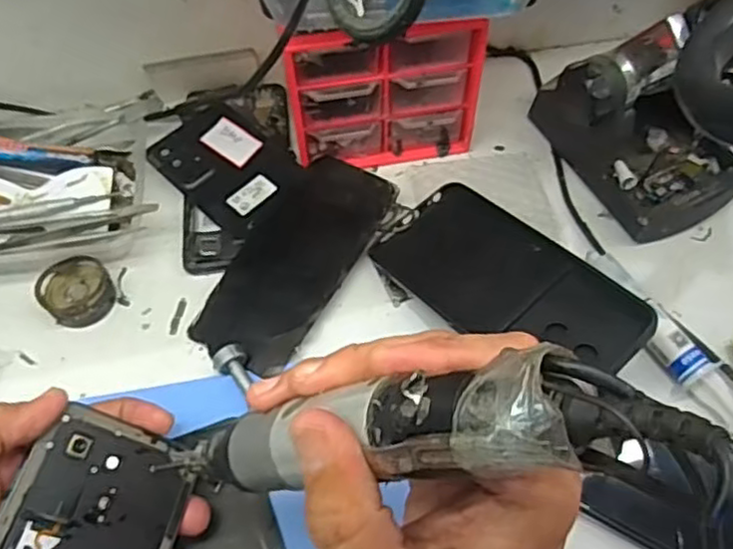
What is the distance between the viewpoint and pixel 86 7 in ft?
1.48

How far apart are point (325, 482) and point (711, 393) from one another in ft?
0.90

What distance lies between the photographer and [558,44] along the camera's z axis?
543 mm

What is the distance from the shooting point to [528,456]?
0.17 meters

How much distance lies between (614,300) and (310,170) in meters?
0.22

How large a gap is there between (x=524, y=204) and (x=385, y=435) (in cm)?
29.0

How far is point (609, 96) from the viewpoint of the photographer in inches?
15.76

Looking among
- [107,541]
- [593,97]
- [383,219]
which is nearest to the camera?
[107,541]

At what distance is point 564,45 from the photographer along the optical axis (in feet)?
1.79

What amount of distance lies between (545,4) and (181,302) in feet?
1.19

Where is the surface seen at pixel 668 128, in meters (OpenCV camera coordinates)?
(0.224, -0.108, 0.481)

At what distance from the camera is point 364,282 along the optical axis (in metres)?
0.44

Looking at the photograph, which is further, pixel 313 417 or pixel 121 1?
pixel 121 1

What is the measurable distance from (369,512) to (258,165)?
31.6 cm

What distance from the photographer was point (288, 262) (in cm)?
43.5

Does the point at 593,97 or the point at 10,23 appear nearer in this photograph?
the point at 593,97

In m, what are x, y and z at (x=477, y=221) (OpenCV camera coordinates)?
(0.072, -0.034, 0.433)

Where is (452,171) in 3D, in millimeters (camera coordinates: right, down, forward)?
(61, -73, 473)

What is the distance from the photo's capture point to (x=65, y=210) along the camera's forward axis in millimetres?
444

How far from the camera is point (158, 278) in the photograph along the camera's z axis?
44.2 centimetres

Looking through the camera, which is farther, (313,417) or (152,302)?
(152,302)

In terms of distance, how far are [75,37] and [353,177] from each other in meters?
0.21

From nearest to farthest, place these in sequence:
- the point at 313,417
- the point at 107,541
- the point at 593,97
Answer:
1. the point at 313,417
2. the point at 107,541
3. the point at 593,97
